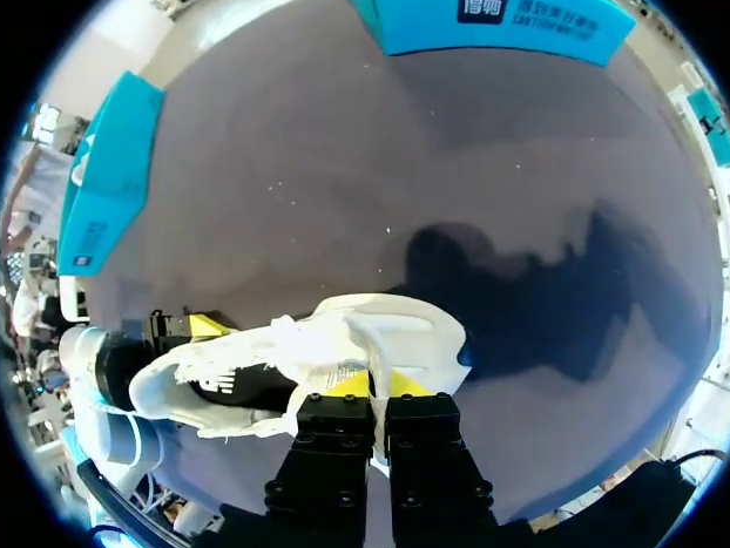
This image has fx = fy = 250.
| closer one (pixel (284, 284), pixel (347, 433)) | Pixel (347, 433). |
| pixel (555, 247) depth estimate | 166 millimeters. |
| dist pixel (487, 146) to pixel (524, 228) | 80 millimeters. |
